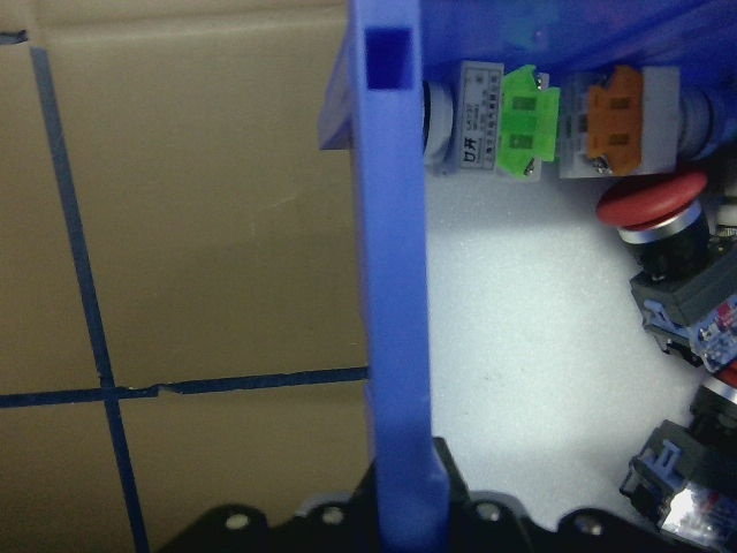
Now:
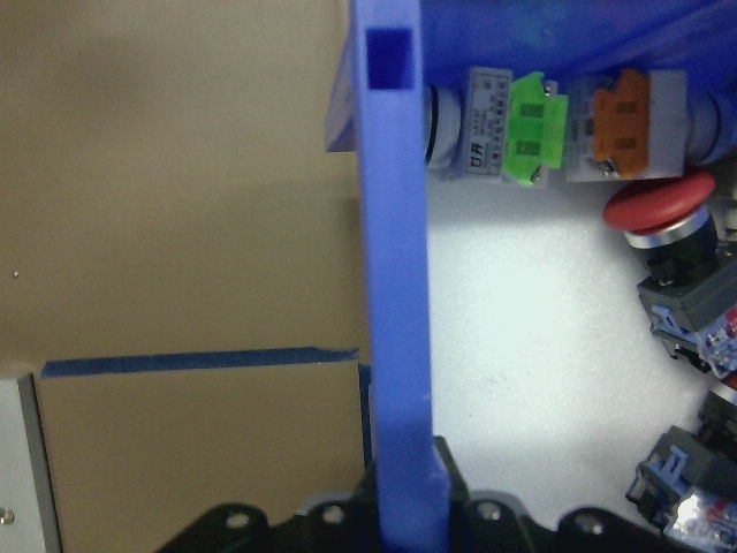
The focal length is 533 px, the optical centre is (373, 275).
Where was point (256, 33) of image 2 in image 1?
out of view
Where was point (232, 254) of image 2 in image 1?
out of view
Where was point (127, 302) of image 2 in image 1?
out of view
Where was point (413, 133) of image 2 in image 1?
moved
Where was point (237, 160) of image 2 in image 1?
out of view
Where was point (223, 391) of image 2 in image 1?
out of view
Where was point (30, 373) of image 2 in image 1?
out of view
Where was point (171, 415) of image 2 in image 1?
out of view
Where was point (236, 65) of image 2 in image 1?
out of view
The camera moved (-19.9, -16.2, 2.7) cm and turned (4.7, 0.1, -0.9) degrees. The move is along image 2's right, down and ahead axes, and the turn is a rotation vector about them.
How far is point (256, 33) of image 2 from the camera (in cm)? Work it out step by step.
Same point in image 1: out of view, so can't triangulate
Depth by eye ≈ 27.8 cm
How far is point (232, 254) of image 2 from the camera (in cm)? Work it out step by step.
Same point in image 1: out of view, so can't triangulate
Depth by eye ≈ 29.5 cm
